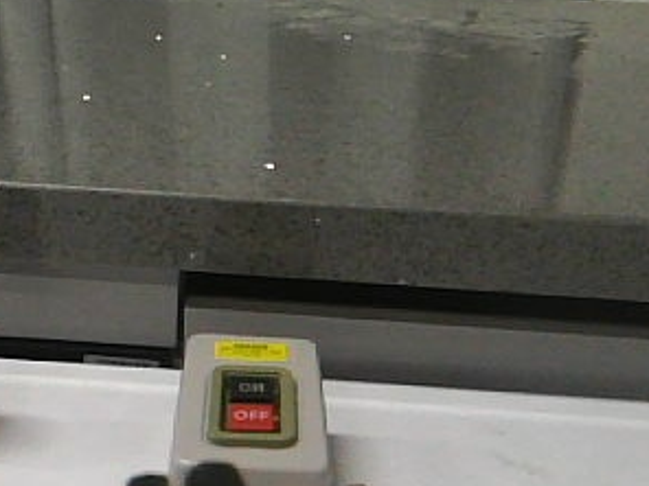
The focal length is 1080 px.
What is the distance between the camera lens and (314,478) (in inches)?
14.87

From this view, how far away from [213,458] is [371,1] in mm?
744

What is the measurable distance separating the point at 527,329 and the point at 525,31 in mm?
449

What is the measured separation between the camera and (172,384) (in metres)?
0.52

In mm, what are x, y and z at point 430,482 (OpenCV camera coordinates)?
(44, 101, 465)

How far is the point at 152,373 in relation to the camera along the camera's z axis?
0.53m

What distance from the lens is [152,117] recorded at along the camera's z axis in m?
0.62

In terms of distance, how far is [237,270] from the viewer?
1.660 feet

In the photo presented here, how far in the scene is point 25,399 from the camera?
49.5cm

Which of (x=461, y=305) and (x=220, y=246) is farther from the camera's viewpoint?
(x=461, y=305)

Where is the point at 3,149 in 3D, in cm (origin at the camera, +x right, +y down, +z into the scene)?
(-16.3, -4.8, 53.7)

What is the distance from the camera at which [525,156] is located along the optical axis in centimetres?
59.2

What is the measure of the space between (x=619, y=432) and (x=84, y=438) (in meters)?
0.24

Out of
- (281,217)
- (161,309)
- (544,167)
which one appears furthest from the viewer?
(544,167)

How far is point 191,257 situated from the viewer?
1.654ft

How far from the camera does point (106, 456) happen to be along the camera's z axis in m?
0.46

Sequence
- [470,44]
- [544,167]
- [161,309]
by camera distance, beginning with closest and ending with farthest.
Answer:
[161,309], [544,167], [470,44]

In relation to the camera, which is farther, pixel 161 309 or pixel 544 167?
pixel 544 167

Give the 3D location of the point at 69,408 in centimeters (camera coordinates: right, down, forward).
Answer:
(-11.8, 7.7, 49.1)

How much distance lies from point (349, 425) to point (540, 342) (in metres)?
0.10

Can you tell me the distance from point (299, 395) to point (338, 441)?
76 millimetres

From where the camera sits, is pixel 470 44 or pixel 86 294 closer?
pixel 86 294

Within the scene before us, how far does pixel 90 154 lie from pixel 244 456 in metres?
0.22
